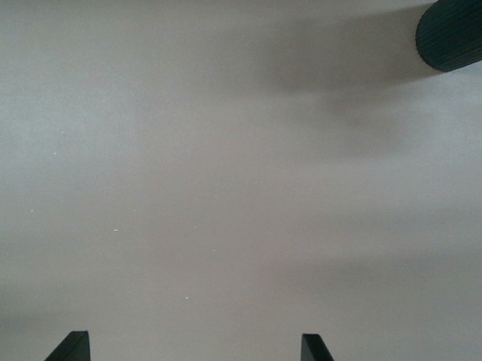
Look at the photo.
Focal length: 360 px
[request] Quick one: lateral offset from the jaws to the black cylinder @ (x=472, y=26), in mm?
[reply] Estimate: 279 mm right.
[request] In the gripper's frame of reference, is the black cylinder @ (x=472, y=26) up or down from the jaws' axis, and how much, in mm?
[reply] It's 231 mm up in the gripper's frame.
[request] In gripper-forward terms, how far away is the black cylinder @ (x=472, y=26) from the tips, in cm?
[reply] About 24.3 cm, forward only.
